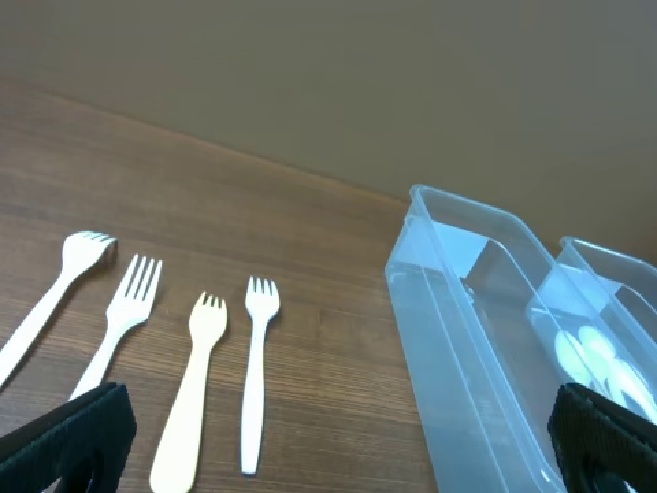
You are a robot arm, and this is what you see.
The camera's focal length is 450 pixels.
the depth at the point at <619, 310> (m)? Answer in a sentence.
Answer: The range from the camera to the point at <619, 310> is 0.40 m.
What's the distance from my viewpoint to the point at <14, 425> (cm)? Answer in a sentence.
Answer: The z-distance from the camera to the point at <14, 425> is 23 cm.
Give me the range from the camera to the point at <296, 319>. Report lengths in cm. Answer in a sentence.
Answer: In camera coordinates, the point at <296, 319> has a depth of 37 cm.
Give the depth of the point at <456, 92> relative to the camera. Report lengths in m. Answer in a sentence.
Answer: The point at <456, 92> has a depth from the camera of 0.57 m.
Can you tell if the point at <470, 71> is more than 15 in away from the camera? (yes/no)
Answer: Yes.
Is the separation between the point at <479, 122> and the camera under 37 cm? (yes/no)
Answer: No.
